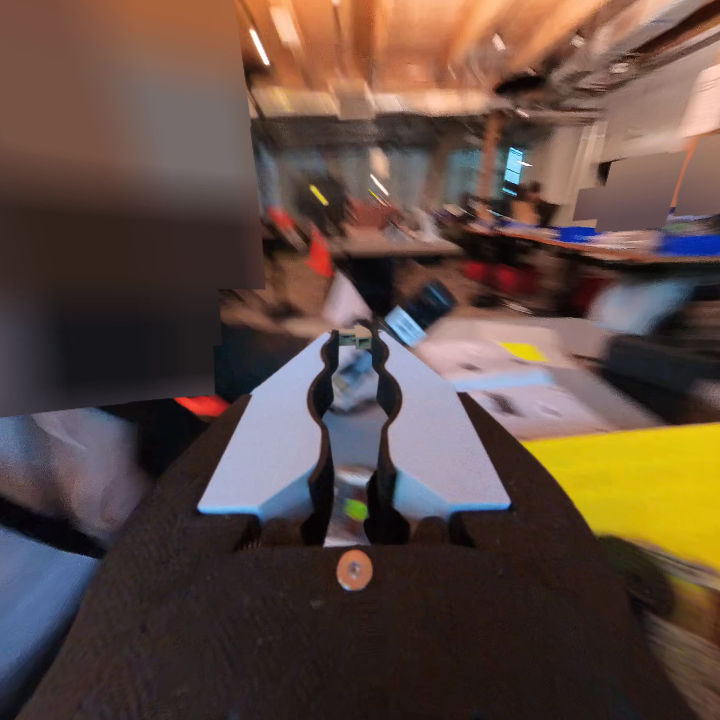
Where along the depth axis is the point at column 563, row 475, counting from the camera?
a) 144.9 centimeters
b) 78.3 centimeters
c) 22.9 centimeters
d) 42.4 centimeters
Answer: c)
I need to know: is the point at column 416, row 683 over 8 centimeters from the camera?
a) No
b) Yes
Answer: a)
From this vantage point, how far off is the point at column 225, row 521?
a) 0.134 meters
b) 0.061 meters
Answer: b)
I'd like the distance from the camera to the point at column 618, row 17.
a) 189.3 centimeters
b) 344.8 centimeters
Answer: b)
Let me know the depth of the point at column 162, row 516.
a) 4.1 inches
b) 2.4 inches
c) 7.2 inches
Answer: b)
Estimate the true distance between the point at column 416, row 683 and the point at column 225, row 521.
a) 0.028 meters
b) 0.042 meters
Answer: b)
